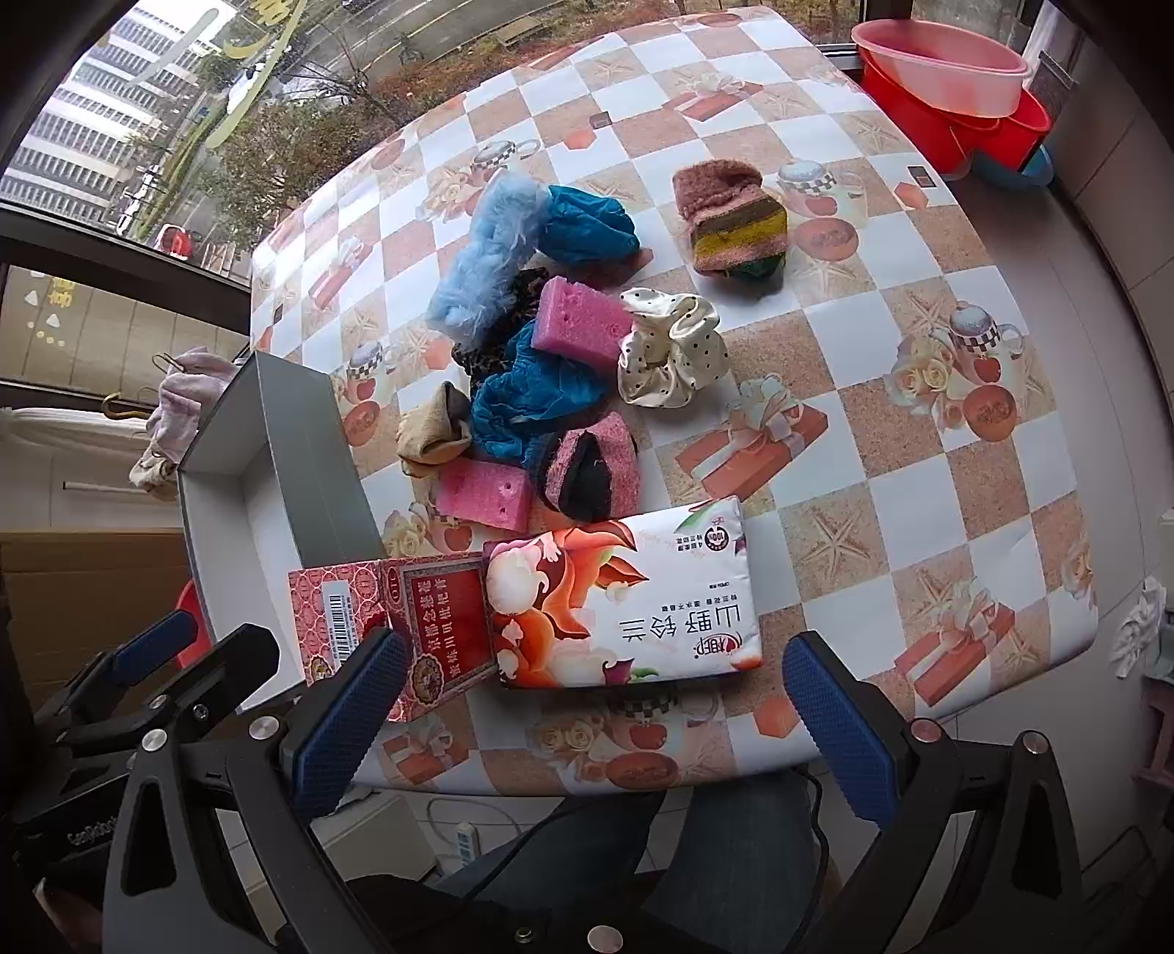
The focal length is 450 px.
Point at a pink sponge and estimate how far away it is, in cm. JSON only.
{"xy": [483, 492], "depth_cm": 31.1}
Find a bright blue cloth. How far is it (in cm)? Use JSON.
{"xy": [588, 227], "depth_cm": 27.0}
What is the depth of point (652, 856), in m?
0.810
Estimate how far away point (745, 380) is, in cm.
28.0
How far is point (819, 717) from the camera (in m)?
0.084
